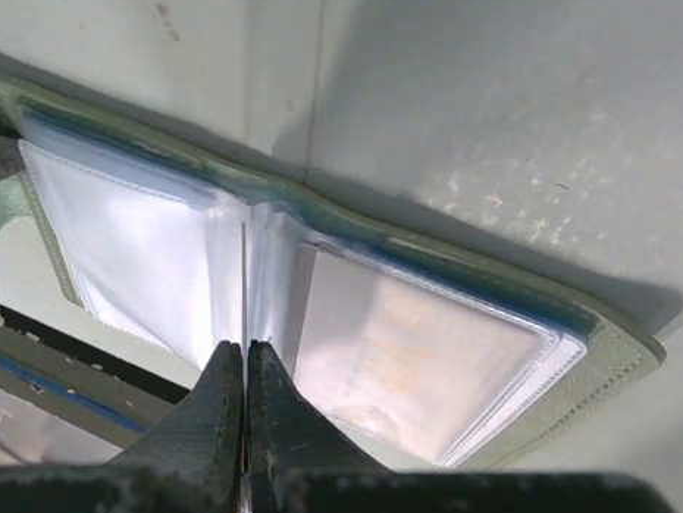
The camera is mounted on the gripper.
pixel (372, 324) further than 4 inches from cam
Answer yes or no. -> Yes
Please determine whether pixel (680, 155) is closer to the camera than pixel (71, 379). Answer yes or no. -> Yes
Is pixel (395, 6) out past 1.6 inches from the camera? Answer yes or no. -> Yes
